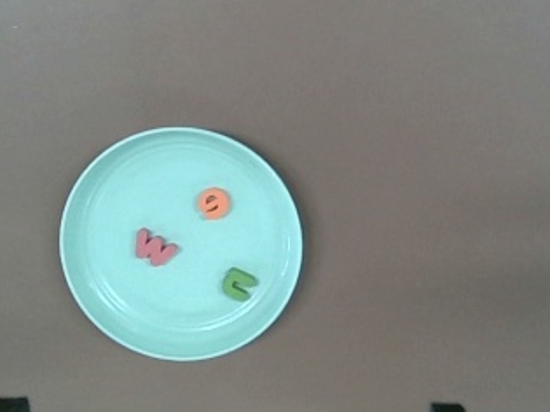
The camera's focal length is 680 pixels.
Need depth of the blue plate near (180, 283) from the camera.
It's 22.9 in away.
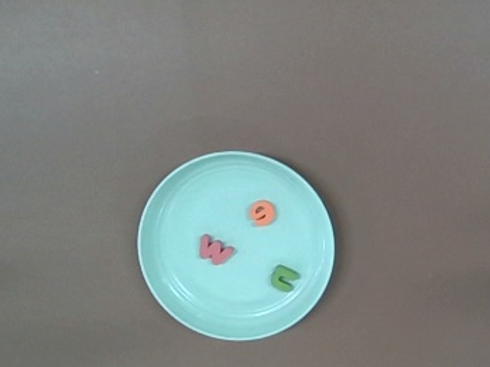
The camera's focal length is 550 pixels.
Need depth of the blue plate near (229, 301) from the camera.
It's 23.1 in away.
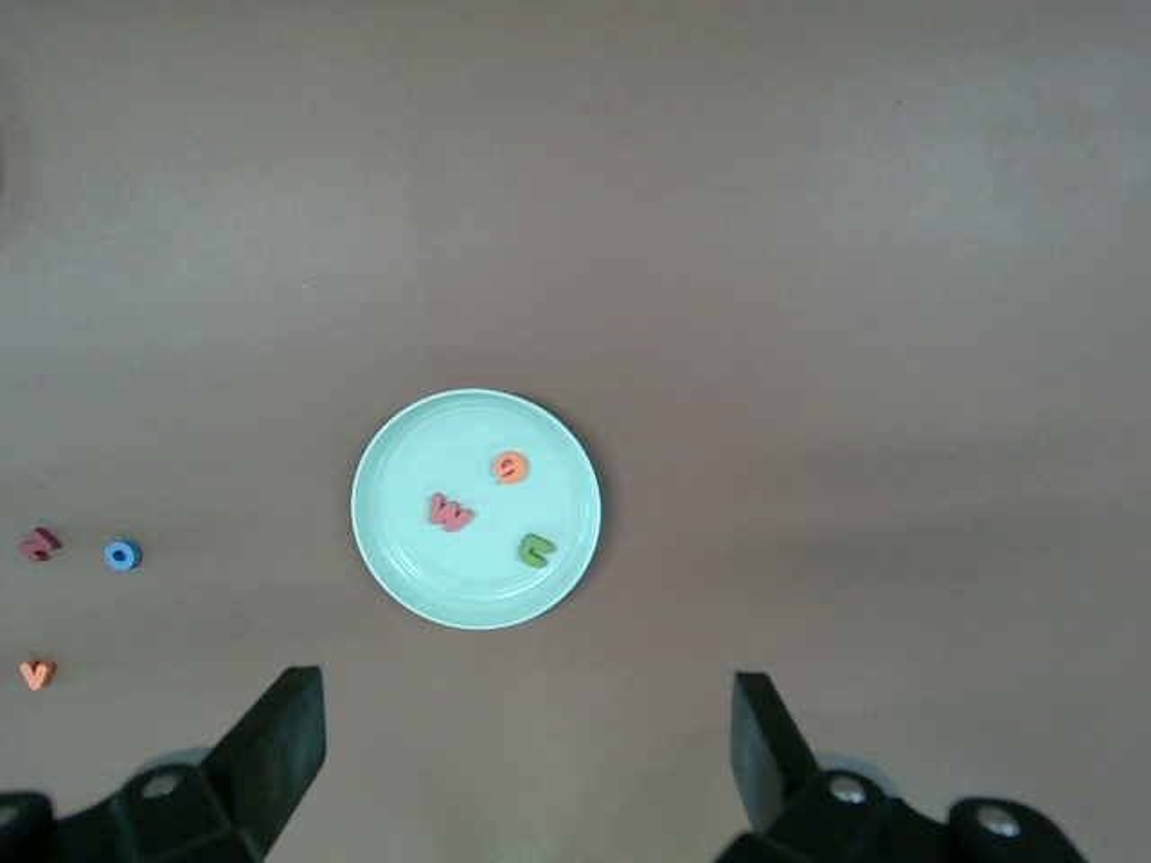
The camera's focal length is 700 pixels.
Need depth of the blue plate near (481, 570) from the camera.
It's 23.0 in away.
